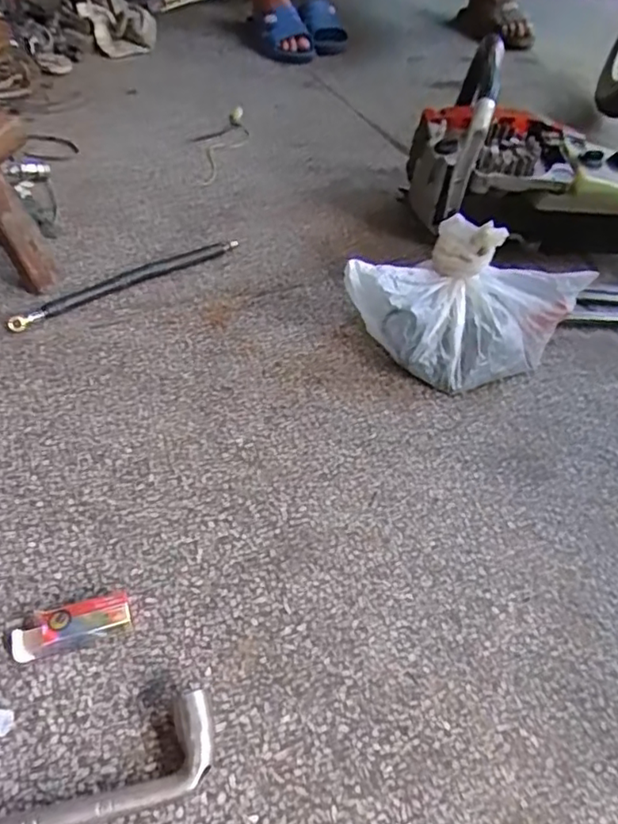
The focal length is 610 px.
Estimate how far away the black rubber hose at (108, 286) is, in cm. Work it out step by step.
Edges: (6, 327), (233, 241)
Real size ≈ 30.4 cm
Apparent size = √((233 - 6)² + (327 - 241)²) = 243 px
Distance = focal length · real size / apparent size = 610 · 30.4 / 243 = 76.3 cm
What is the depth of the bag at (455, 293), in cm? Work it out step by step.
Edges: (346, 264), (540, 360)
Real size ≈ 24.5 cm
Apparent size = √((540 - 346)² + (360 - 264)²) = 216 px
Distance = focal length · real size / apparent size = 610 · 24.5 / 216 = 69.2 cm
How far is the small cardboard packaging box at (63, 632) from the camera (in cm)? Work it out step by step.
Edges: (9, 646), (128, 601)
Real size ≈ 9.6 cm
Apparent size = √((128 - 9)² + (646 - 601)²) = 127 px
Distance = focal length · real size / apparent size = 610 · 9.6 / 127 = 46.1 cm
